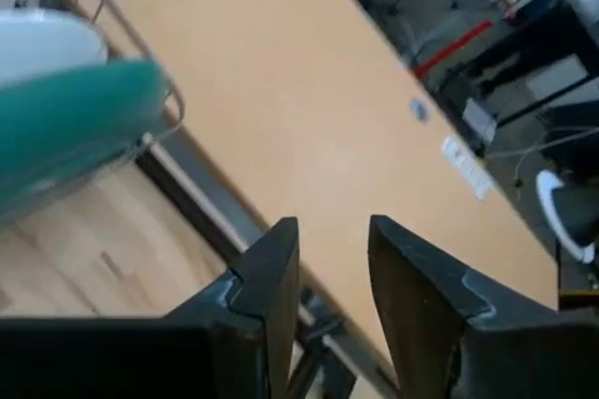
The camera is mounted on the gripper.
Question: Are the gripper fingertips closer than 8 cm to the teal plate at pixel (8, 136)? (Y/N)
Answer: N

